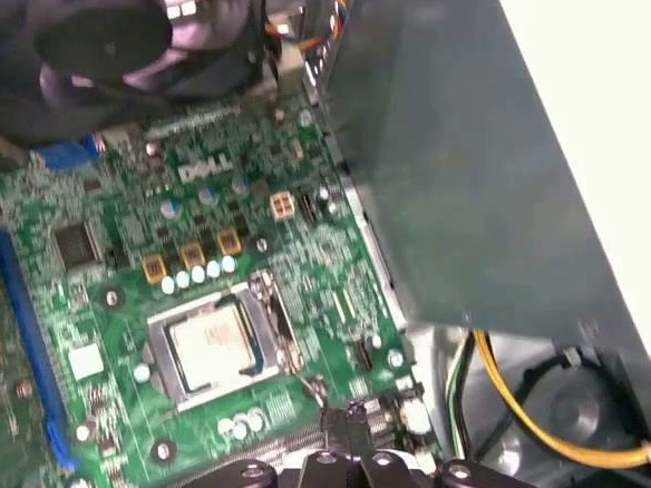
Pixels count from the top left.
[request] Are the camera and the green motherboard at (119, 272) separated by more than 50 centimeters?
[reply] no
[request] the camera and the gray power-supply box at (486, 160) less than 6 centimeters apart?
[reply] no
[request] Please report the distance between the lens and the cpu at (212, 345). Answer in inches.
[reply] about 8.1 inches
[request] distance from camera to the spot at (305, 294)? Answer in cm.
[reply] about 22.2 centimeters
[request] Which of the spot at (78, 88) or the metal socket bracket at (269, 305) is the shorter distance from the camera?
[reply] the spot at (78, 88)
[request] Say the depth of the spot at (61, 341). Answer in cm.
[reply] about 20.2 centimeters
